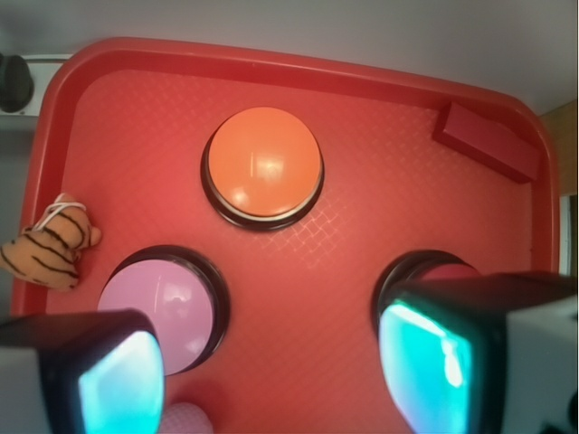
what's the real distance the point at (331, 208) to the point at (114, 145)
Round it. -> approx. 17 centimeters
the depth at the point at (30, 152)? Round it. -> approx. 22 centimeters
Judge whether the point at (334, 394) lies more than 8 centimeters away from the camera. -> yes
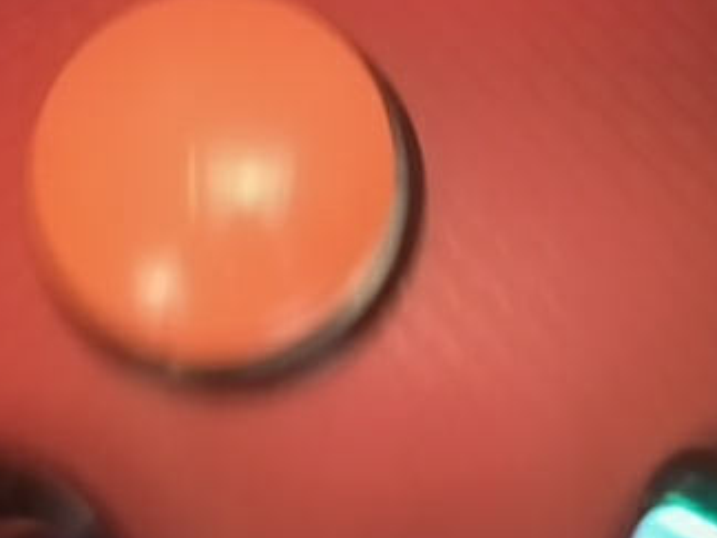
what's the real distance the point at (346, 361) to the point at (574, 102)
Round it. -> approx. 8 centimeters
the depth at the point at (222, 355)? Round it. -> approx. 14 centimeters
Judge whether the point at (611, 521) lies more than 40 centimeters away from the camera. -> no
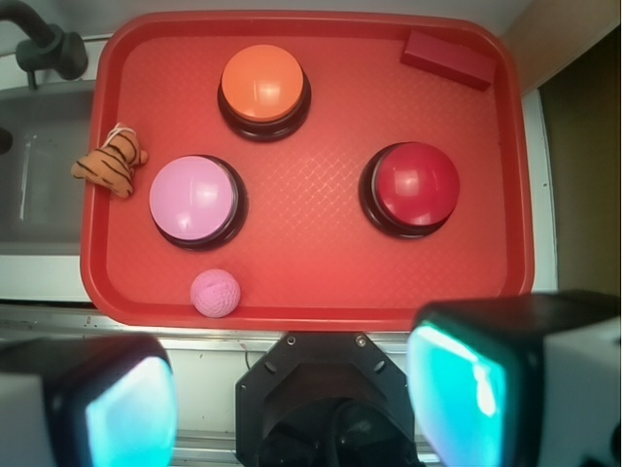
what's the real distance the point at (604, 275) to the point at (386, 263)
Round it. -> approx. 19 centimeters
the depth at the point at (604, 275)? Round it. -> approx. 26 centimeters
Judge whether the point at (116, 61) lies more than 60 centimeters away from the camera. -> no
